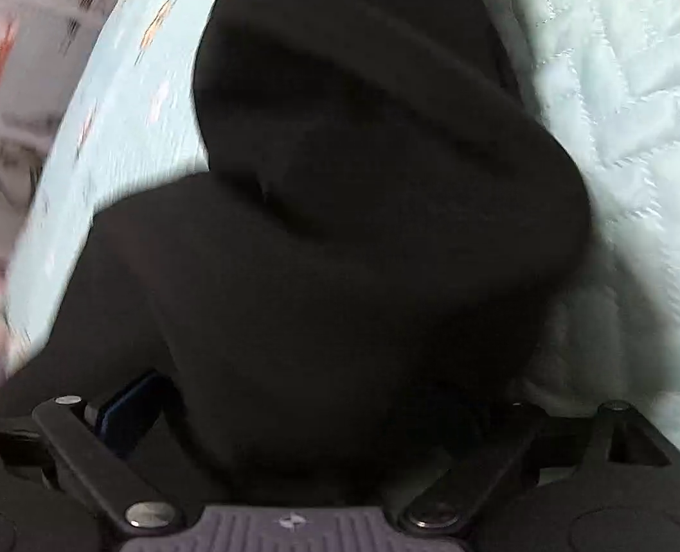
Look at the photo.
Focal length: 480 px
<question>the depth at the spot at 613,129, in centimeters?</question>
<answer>The camera sees the spot at 613,129 at a depth of 12.5cm.</answer>
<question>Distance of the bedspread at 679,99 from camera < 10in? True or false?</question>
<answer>true</answer>
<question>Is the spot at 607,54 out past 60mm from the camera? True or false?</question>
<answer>true</answer>
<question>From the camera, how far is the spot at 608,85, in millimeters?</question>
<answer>The depth of the spot at 608,85 is 128mm.</answer>
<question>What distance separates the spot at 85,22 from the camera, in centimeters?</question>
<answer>From where the picture was taken, the spot at 85,22 is about 180.1cm away.</answer>
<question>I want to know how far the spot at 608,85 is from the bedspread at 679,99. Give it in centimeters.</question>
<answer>The direct distance between the spot at 608,85 and the bedspread at 679,99 works out to 2.6cm.</answer>
